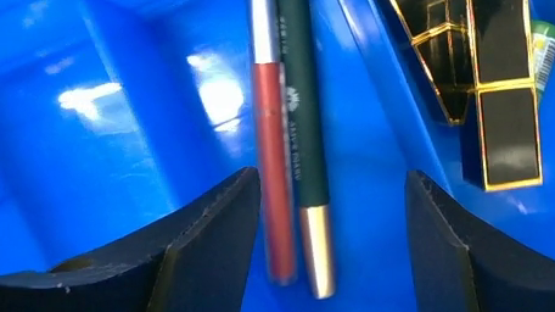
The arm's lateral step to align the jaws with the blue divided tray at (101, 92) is 98 mm left.
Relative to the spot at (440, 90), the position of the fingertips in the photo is lower.
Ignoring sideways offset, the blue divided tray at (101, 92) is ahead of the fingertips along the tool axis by 54 mm.
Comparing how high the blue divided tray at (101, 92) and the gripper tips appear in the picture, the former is higher.
